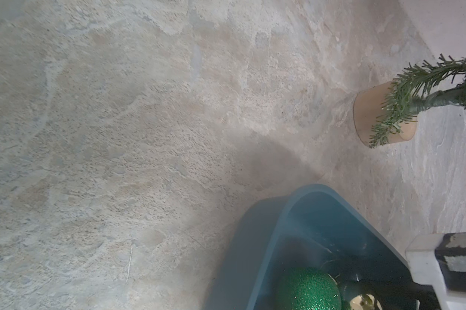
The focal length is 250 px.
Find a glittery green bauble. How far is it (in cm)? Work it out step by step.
Location: (307, 293)
Edge pixels: (276, 302), (341, 302)
Size in pixels = 341 - 276 = 65 px
True size ≈ 5.6 cm
Distance = focal length × true size / size in pixels = 250 × 5.6 / 65 = 21.5 cm
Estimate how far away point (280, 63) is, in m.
0.265
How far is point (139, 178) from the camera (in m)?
0.180
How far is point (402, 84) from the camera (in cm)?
28.5
